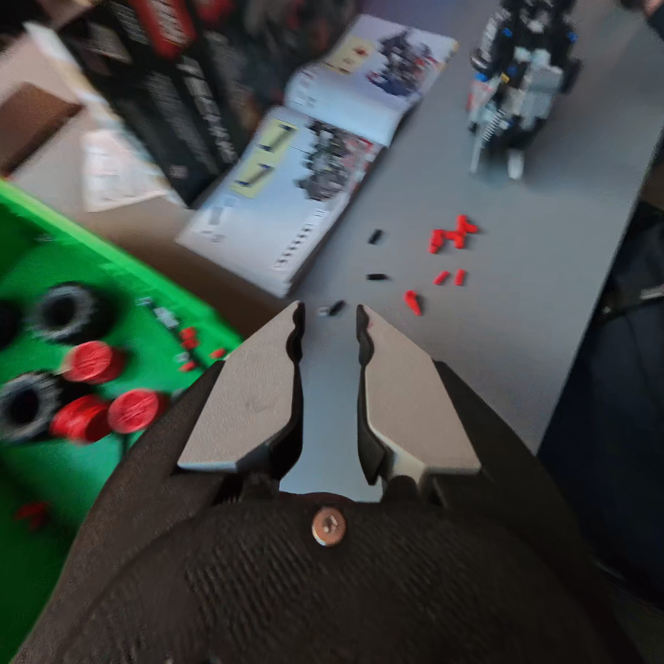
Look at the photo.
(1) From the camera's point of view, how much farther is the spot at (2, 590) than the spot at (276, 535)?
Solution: 11.2 centimeters
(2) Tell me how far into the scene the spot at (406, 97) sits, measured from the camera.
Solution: 30.9 centimeters
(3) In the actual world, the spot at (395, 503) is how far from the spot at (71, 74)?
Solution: 29.7 centimeters
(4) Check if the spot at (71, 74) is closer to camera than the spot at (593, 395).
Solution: yes
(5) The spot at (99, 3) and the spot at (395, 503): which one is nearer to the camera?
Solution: the spot at (395, 503)
